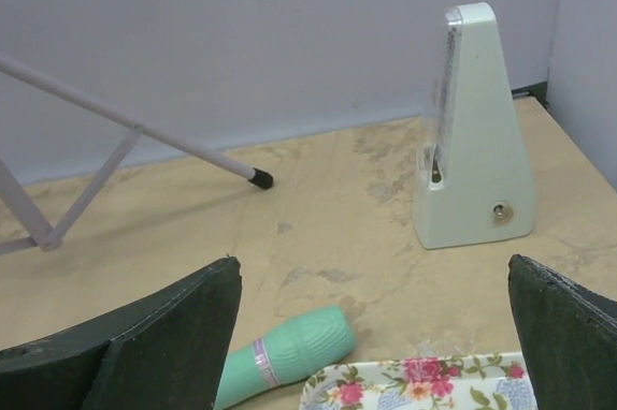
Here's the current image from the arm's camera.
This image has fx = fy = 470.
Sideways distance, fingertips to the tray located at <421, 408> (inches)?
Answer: 1.3in to the right
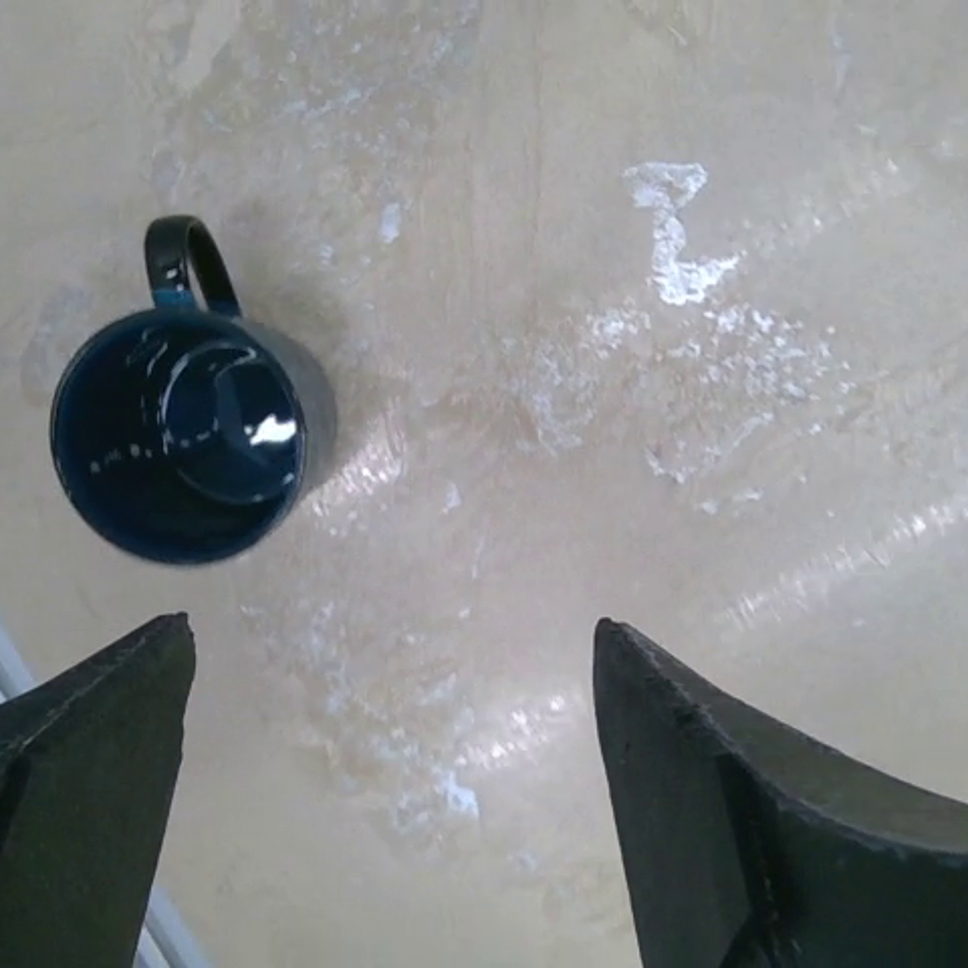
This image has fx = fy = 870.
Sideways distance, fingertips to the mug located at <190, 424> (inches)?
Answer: 3.8in to the left
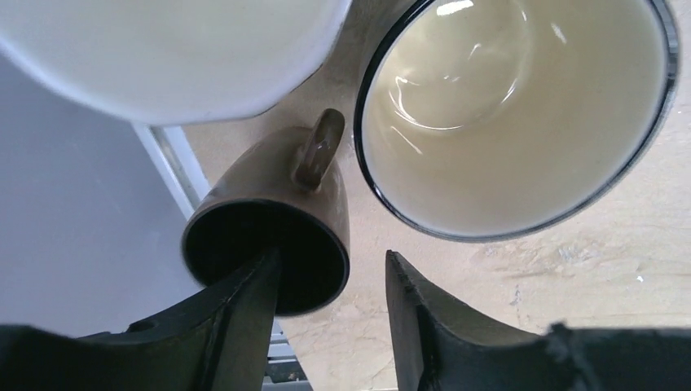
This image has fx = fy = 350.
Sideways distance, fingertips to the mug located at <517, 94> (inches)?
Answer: 3.7in to the right
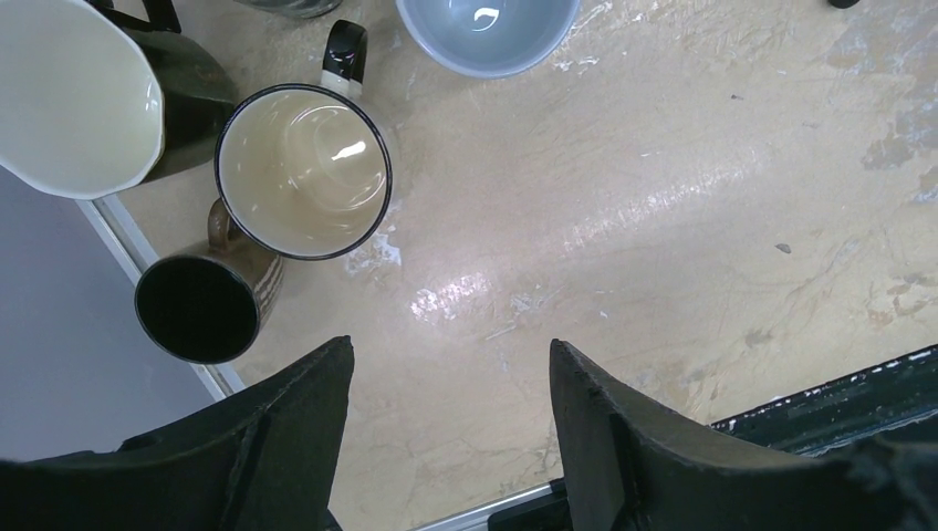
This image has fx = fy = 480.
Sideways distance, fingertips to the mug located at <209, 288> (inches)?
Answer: 5.7in to the left
